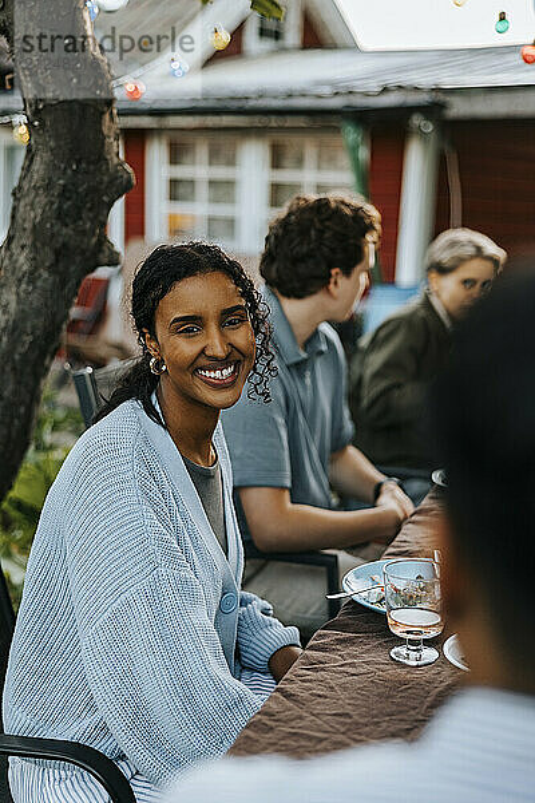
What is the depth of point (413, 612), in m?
1.74
